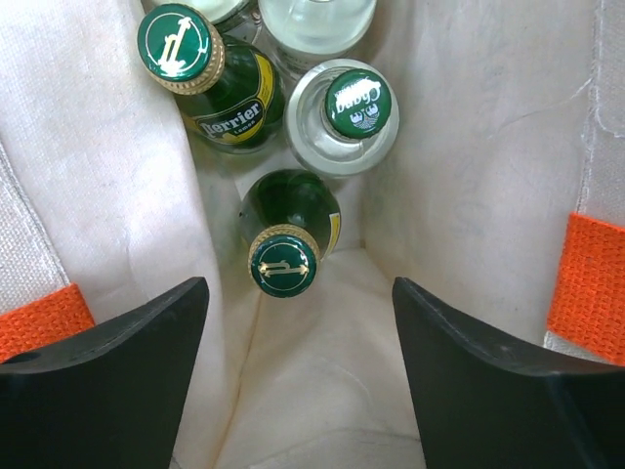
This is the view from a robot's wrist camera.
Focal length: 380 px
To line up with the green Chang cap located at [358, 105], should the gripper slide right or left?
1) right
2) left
1) right
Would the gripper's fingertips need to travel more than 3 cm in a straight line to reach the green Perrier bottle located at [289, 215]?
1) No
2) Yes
2) Yes
